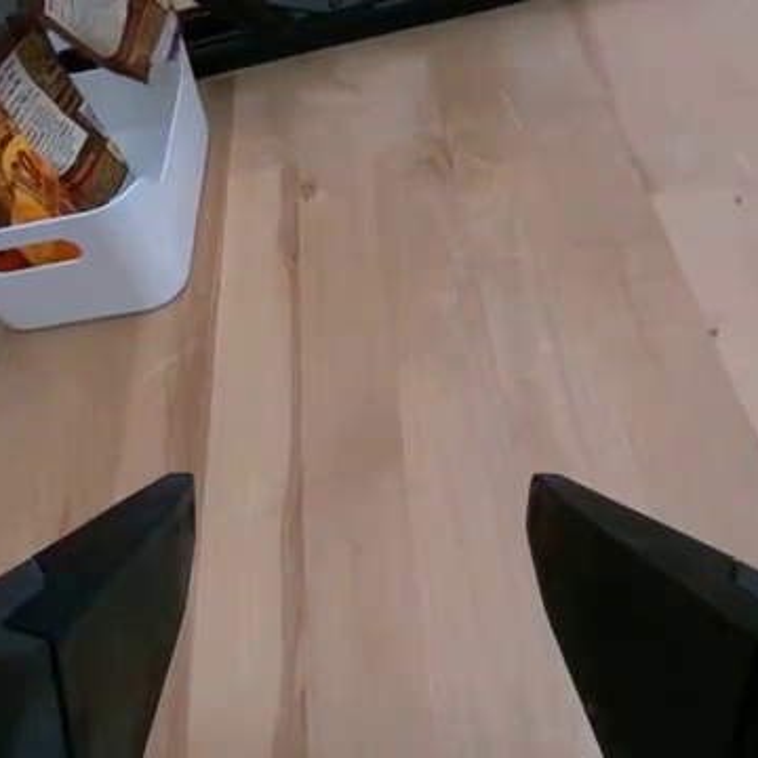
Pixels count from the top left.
Prompt: What's the fingertip-to-target distance if the target is the packet at (123, 45) (centimeters)?
Response: Approximately 33.9cm

